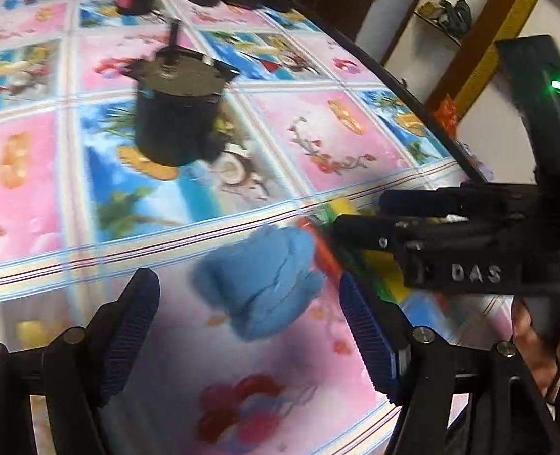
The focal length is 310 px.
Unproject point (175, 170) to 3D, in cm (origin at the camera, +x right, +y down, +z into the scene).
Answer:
(-7.0, -3.8, 20.0)

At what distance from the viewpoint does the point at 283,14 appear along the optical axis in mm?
459

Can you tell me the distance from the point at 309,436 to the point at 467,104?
4.532ft

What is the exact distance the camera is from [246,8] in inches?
16.78

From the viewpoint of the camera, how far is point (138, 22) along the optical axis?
30.2 centimetres

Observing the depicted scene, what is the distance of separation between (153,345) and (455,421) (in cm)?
20.2

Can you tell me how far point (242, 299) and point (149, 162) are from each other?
113 mm

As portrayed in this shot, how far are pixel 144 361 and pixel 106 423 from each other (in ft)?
0.127

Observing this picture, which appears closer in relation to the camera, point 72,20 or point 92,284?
point 92,284

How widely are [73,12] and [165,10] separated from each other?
0.136m

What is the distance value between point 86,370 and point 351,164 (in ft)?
0.831

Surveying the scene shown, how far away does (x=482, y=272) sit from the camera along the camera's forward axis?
0.105 m

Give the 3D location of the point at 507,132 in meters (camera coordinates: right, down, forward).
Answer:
(0.972, -0.356, 1.014)

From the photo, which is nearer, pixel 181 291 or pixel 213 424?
pixel 213 424

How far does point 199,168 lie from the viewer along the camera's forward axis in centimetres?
20.7

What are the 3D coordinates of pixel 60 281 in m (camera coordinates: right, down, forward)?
(-0.113, 0.032, 0.133)

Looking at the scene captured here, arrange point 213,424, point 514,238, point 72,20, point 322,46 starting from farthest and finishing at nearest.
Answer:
point 322,46 > point 72,20 > point 213,424 > point 514,238

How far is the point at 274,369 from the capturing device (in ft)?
0.496

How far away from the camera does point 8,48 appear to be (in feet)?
0.668

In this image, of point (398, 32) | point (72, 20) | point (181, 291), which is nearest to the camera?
point (181, 291)

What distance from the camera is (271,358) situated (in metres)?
0.154

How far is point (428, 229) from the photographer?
0.435ft

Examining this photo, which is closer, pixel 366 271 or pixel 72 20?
pixel 366 271
